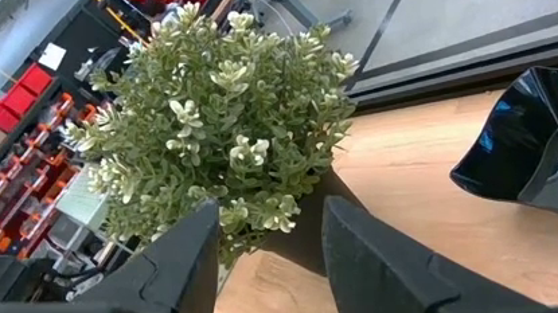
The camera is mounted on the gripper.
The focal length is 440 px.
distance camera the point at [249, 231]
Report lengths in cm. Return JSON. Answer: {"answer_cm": 26.6}
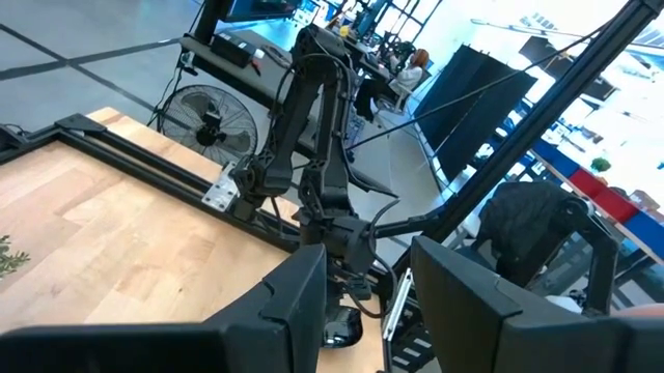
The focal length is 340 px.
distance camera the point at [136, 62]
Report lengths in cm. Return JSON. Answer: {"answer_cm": 265.1}
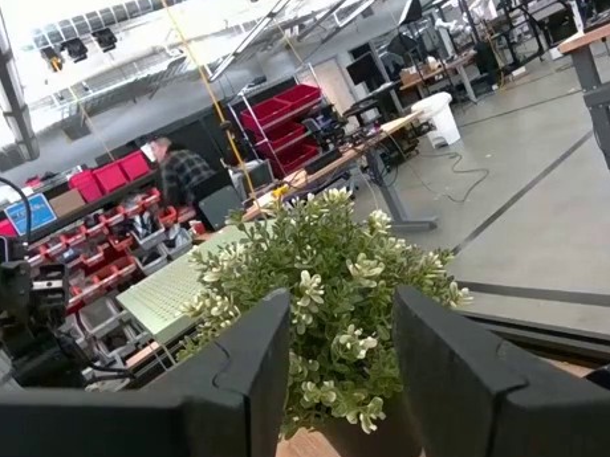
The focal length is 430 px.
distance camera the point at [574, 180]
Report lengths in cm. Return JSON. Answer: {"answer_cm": 267.2}
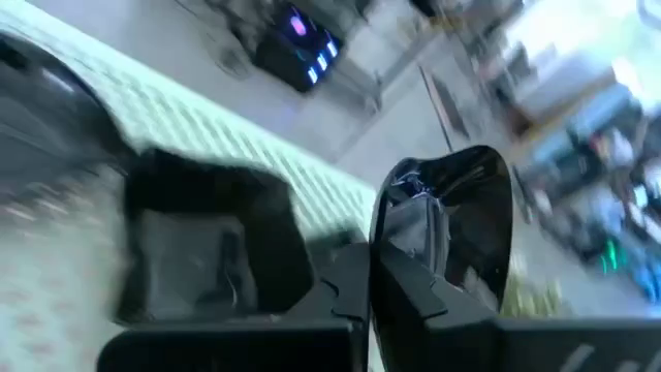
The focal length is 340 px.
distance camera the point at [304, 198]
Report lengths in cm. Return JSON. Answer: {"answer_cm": 25.5}
